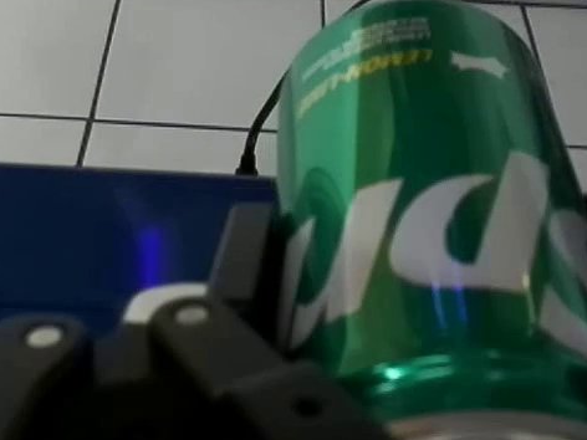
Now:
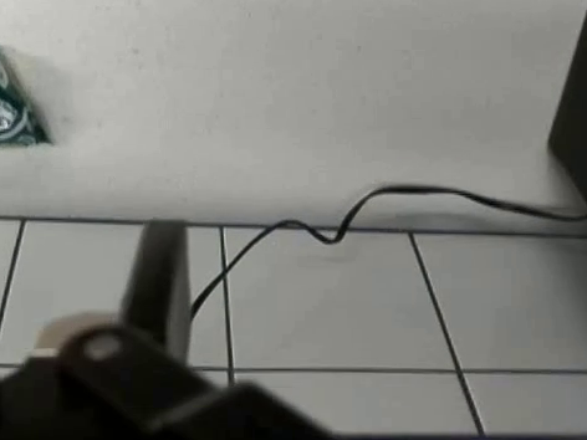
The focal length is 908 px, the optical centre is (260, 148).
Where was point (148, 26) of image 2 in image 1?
out of view
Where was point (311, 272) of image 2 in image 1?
hidden
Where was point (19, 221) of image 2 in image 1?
out of view
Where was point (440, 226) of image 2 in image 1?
out of view
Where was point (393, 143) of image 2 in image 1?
out of view
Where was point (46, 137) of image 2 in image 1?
out of view
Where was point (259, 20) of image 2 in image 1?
out of view
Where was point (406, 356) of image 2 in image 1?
hidden
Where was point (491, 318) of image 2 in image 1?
out of view
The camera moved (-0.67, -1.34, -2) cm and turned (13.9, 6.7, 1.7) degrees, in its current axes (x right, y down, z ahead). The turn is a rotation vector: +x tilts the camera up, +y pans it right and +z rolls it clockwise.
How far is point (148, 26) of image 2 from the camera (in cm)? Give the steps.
In image 1: out of view, so can't triangulate
Depth by eye ≈ 82.7 cm
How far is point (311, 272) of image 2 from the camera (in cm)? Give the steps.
In image 1: hidden, so can't triangulate
Depth by eye ≈ 90.5 cm
